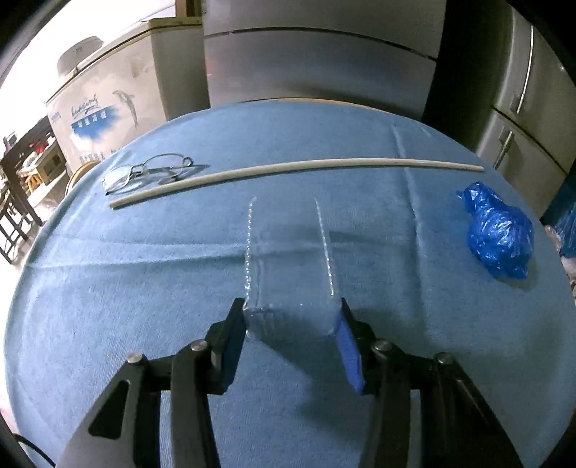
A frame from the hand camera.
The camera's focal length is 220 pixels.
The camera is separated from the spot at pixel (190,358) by 6.6 centimetres.
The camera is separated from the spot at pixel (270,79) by 42.6 centimetres.
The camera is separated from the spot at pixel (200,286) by 13.6 centimetres.
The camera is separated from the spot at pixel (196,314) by 12.5 centimetres.
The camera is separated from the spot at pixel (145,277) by 13.7 centimetres.
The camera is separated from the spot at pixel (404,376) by 5.7 centimetres.
